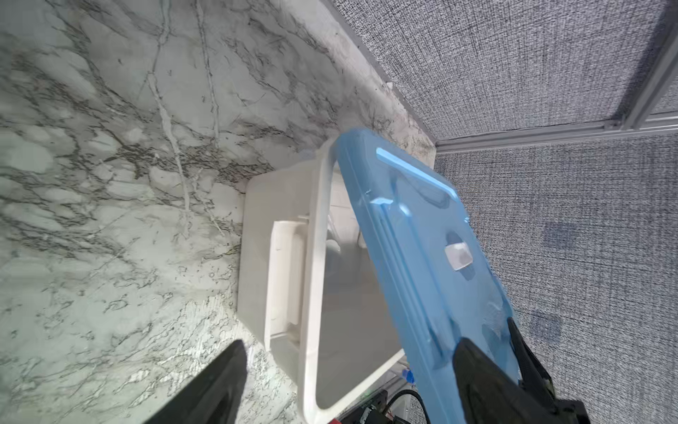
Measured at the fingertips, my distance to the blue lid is 12.0 cm.
